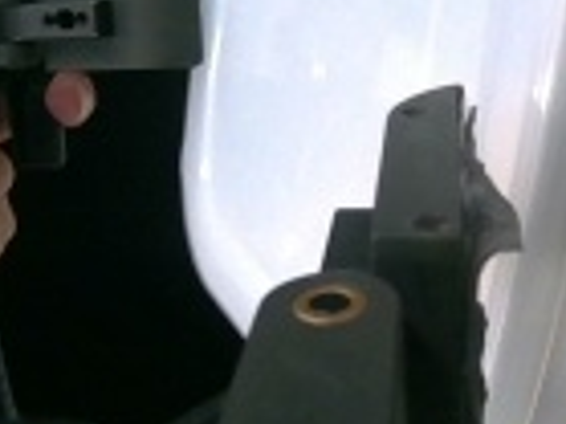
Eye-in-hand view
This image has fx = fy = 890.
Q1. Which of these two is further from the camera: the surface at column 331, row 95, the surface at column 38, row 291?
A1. The surface at column 38, row 291, by depth.

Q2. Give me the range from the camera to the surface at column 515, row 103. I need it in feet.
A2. The camera is 0.3 ft from the surface at column 515, row 103.

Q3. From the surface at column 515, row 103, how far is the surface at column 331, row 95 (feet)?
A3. Around 0.2 ft.

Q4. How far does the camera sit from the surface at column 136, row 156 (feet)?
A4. That's 4.1 ft.

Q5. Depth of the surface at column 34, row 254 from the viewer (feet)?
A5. Estimated at 4.1 ft.

